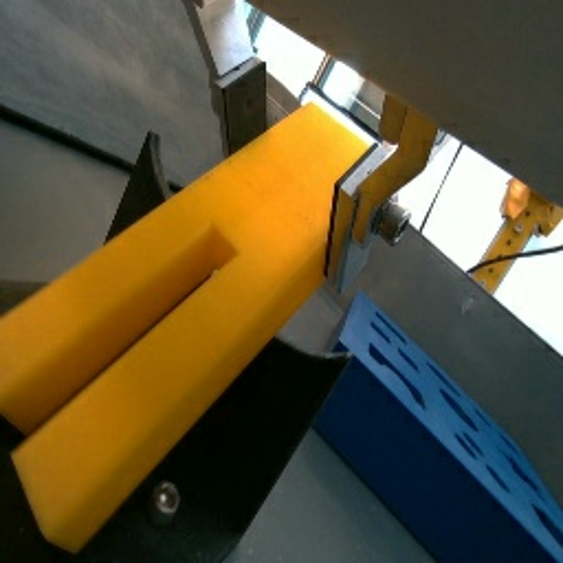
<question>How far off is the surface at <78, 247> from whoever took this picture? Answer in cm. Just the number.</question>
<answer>20.7</answer>
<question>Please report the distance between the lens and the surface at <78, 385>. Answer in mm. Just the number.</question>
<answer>104</answer>
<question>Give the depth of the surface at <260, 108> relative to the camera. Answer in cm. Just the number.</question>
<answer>14.4</answer>
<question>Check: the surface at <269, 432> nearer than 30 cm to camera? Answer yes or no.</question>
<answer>Yes</answer>
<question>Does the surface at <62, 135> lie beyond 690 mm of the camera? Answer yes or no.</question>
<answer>No</answer>
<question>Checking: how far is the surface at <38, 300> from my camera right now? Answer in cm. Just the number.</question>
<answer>10.2</answer>
